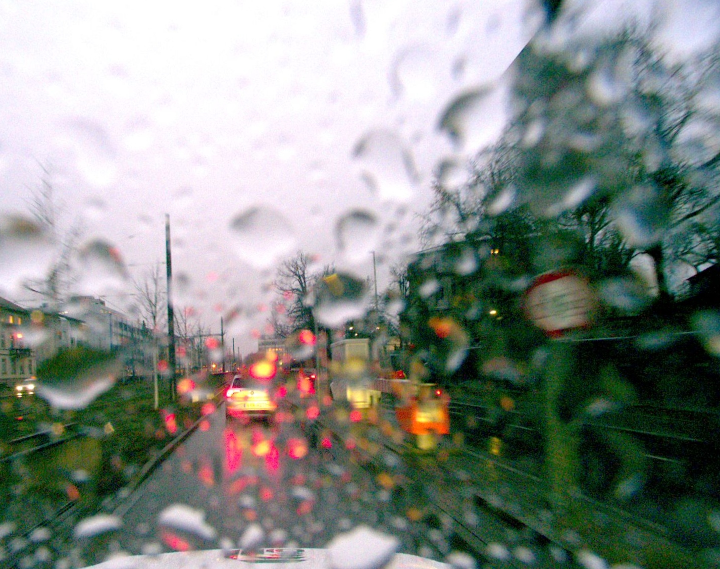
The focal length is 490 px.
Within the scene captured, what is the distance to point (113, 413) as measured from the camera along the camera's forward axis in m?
17.4

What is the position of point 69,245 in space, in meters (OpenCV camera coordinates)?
(-5.70, -0.83, 8.93)

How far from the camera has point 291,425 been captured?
13918mm

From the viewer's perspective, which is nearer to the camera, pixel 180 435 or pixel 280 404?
pixel 180 435

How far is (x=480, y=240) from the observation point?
4.67 metres

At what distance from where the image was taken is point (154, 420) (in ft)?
43.0

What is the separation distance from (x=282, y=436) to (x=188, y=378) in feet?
52.3

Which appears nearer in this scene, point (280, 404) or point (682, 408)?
point (280, 404)

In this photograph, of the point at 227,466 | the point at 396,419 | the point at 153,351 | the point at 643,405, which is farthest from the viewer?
the point at 153,351

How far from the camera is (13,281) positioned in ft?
26.8

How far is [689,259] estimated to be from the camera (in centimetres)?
6493

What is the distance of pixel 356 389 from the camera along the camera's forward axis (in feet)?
42.0

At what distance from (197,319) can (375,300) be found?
775 inches

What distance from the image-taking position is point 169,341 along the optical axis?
23.9 metres

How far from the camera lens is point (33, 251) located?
8.30 meters

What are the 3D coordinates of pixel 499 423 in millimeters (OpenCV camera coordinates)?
(1156, 1189, 4409)

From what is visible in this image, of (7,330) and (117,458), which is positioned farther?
(7,330)

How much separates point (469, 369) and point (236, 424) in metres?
10.4

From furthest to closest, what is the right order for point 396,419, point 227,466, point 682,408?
point 682,408, point 227,466, point 396,419

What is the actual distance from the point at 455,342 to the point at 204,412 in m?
13.3

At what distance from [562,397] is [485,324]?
640 inches

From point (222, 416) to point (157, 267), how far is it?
797 cm

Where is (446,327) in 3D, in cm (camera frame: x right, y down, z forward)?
(74, 41, 470)
